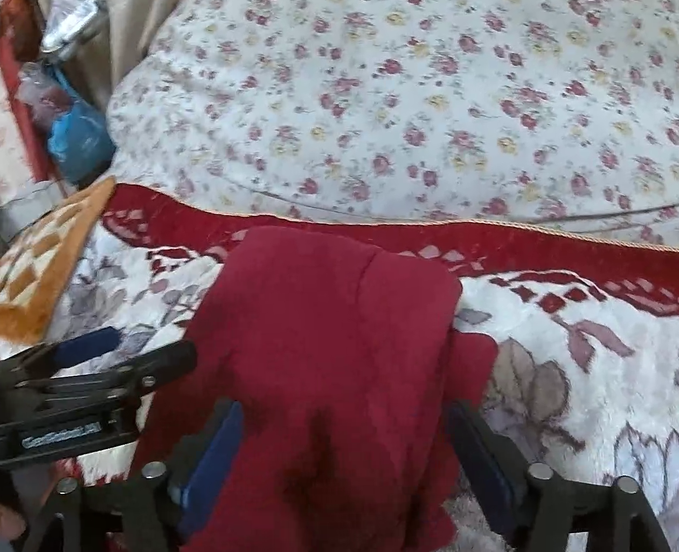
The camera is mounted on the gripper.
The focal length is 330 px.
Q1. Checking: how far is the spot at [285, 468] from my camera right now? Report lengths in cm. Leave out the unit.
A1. 13.8

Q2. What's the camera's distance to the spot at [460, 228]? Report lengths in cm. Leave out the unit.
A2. 39.5

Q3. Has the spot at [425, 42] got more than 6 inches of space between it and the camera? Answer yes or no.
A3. Yes

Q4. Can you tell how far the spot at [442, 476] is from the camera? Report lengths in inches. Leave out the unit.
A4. 5.4

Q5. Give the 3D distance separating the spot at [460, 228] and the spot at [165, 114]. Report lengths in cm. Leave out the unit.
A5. 62.6

